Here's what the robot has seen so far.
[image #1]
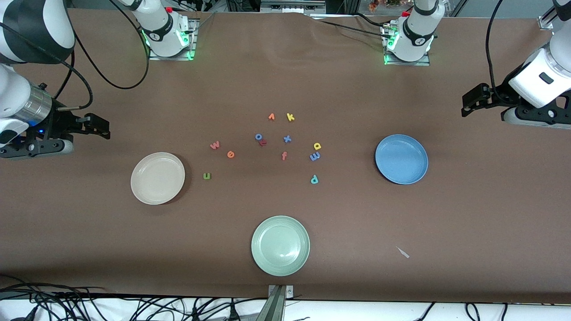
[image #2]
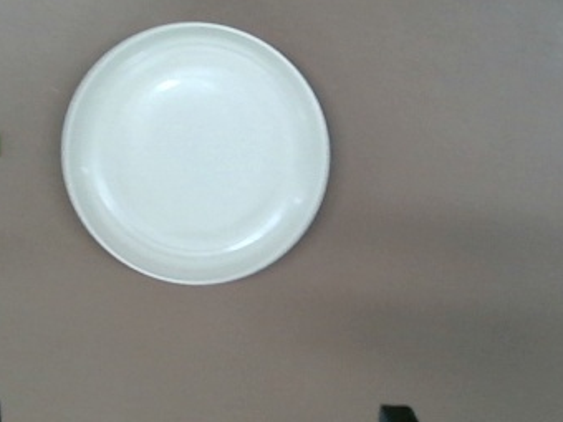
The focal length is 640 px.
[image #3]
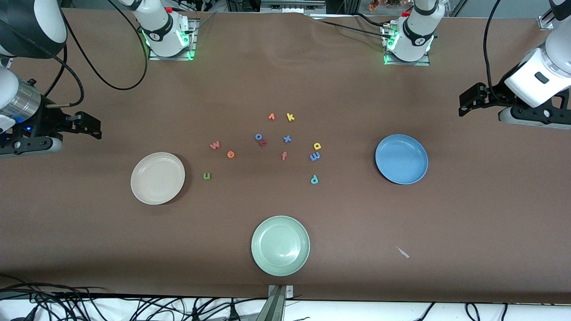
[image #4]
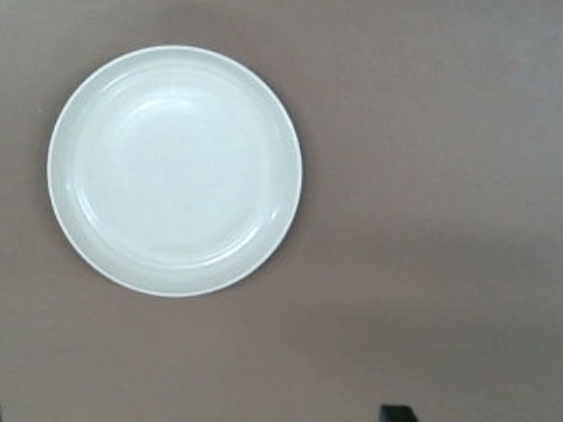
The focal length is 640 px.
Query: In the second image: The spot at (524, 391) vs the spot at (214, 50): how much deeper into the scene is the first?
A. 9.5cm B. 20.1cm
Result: A
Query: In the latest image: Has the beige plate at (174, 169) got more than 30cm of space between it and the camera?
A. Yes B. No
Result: A
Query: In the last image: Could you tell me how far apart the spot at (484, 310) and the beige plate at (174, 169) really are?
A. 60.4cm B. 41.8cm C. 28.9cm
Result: C
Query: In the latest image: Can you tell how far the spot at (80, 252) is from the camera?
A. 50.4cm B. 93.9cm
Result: A
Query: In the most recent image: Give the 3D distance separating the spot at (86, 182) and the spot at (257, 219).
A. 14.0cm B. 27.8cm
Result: A
